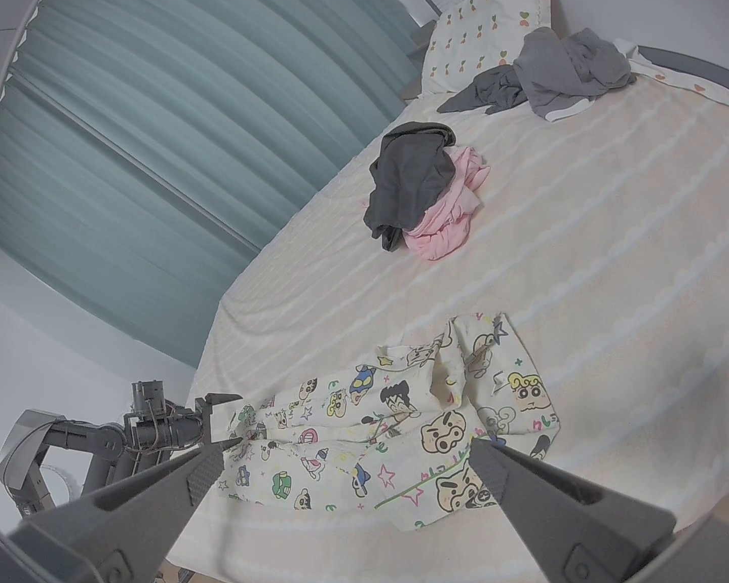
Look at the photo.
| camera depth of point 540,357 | 9.4 inches |
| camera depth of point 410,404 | 9.9 inches |
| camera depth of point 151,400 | 13.8 inches |
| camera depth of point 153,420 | 13.4 inches |
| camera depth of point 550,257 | 11.4 inches |
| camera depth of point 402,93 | 53.4 inches |
